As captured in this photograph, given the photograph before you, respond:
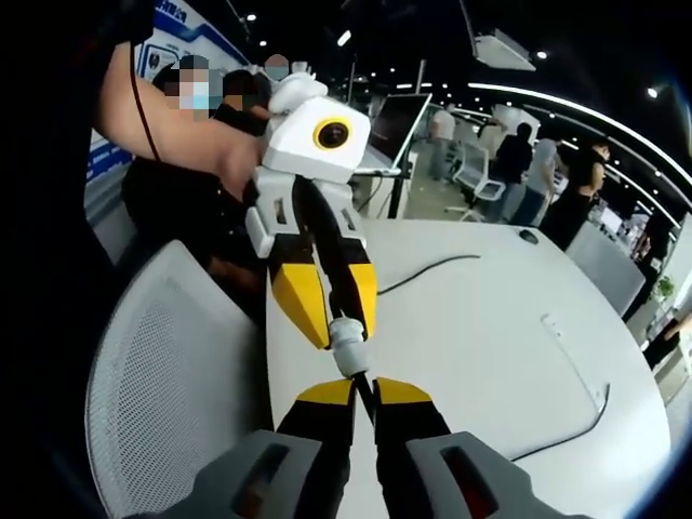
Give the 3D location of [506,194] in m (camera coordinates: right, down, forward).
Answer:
(1.782, -0.883, 2.188)

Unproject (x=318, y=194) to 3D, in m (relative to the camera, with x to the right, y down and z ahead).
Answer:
(-0.030, -0.059, 0.172)

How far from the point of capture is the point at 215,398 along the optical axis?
218mm

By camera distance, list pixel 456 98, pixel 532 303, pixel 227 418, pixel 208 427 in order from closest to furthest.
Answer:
pixel 208 427
pixel 227 418
pixel 532 303
pixel 456 98

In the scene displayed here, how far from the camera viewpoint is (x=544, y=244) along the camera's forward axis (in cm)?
75.6

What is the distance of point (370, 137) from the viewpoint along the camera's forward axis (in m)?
0.753

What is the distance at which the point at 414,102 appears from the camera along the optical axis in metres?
0.493

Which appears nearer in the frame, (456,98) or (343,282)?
(343,282)

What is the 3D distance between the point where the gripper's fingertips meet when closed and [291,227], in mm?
100

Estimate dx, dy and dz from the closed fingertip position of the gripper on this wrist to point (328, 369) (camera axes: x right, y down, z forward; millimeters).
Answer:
(-42, 75, 163)

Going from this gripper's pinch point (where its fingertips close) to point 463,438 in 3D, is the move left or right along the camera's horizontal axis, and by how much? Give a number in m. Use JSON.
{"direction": "right", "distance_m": 0.028}

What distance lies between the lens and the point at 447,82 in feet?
11.192

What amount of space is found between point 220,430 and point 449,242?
65.9 cm

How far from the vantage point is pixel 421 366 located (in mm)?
307

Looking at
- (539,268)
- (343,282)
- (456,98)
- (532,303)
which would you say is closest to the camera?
(343,282)

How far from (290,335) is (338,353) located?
231 mm

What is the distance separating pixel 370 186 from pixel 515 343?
201.1 centimetres

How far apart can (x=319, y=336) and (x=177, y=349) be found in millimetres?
222

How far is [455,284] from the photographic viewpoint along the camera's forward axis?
463 millimetres

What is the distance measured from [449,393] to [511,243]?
0.652m

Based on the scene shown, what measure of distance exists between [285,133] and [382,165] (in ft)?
1.649

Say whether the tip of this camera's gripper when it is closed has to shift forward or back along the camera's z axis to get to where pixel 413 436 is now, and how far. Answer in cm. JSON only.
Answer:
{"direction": "back", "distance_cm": 6.9}

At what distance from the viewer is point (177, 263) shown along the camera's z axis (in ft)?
0.772

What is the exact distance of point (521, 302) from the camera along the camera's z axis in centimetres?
44.2

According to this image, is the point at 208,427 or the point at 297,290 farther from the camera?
the point at 208,427

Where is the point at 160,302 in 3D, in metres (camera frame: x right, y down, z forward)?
(-0.234, 0.040, 0.197)

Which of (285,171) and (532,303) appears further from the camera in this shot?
(532,303)
